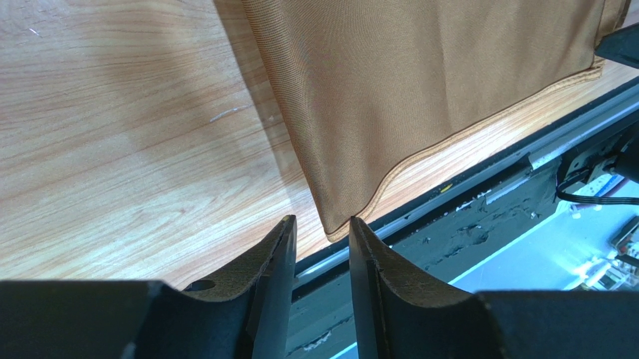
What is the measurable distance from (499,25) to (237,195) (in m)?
0.173

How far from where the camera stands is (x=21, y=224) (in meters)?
0.124

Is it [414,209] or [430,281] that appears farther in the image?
[414,209]

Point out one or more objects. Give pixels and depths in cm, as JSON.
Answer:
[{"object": "napkin", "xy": [421, 89], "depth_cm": 17.8}]

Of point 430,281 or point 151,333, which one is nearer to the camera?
point 151,333

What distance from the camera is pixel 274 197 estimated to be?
0.176 metres

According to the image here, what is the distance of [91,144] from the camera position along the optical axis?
0.393ft

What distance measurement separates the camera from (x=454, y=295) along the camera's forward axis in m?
0.062

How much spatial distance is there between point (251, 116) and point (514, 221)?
1.034 feet

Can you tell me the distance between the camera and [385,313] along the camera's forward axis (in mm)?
61

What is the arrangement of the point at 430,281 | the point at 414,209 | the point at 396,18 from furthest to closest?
the point at 414,209 > the point at 396,18 > the point at 430,281

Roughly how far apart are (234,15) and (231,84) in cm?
2.6

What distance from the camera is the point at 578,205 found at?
0.417m

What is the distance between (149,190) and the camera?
14.1 centimetres

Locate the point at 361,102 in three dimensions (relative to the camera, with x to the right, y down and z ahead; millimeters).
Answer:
(19, -40, 163)

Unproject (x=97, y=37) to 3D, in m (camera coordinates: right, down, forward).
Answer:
(-0.073, -0.047, 0.103)

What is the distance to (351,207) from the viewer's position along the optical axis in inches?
7.60

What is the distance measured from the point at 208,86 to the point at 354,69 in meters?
0.066
